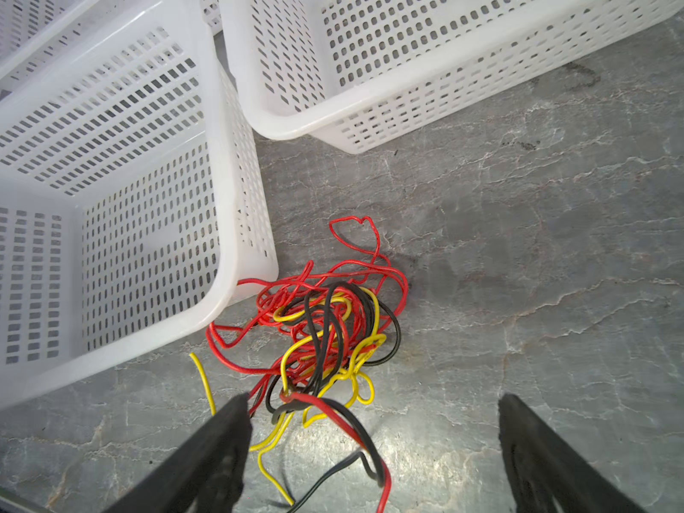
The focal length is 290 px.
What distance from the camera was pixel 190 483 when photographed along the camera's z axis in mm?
71

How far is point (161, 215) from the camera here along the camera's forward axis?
1.151ft

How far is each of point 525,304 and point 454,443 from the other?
10.8 centimetres

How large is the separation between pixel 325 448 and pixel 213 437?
19.2 cm

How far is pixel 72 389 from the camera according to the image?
0.364 meters

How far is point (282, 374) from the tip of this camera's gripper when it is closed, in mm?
118

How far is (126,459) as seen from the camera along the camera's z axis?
317 millimetres

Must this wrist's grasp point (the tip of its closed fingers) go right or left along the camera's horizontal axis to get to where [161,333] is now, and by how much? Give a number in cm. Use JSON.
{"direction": "left", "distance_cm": 11.4}

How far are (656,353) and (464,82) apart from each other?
8.22 inches

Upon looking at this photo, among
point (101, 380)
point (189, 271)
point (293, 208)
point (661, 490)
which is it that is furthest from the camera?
point (101, 380)

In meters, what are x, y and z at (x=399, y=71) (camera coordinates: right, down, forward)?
(0.032, -0.095, 0.151)

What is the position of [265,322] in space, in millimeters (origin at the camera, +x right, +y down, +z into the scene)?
(-59, 48, 237)

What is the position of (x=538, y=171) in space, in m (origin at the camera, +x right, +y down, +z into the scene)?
(0.155, -0.062, 0.207)

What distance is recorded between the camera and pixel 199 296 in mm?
309

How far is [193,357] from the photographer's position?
0.723 ft

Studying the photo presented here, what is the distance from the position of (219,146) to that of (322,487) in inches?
9.78

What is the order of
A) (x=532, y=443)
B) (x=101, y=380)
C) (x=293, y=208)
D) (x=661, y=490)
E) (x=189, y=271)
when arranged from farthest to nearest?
(x=101, y=380)
(x=189, y=271)
(x=293, y=208)
(x=661, y=490)
(x=532, y=443)

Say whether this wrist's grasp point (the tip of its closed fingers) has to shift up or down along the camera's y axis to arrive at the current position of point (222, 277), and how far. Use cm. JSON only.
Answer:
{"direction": "up", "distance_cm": 3.7}

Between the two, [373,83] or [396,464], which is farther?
[396,464]

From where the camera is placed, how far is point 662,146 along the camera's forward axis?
17.7cm

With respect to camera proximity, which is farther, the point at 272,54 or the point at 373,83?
the point at 272,54

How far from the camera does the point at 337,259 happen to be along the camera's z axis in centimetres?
26.2

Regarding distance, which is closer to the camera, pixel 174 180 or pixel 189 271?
pixel 189 271

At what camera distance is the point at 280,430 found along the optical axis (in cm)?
21.2

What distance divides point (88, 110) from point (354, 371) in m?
0.359

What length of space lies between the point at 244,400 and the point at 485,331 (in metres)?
0.177

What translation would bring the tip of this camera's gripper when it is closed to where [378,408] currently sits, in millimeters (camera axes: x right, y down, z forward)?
(20, 64, 132)
